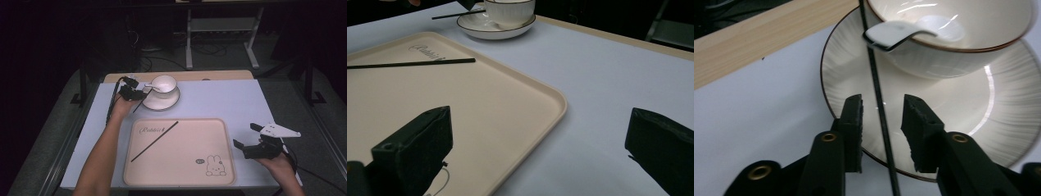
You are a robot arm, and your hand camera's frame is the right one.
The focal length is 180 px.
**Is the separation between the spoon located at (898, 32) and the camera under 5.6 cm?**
nope

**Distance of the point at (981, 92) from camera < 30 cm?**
yep

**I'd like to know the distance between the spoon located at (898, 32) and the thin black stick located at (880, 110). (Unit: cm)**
7.7 cm

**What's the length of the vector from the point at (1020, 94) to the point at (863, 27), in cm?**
15.1 cm

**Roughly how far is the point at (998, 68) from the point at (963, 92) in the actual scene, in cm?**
4.2 cm

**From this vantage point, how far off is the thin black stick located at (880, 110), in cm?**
15.2 cm

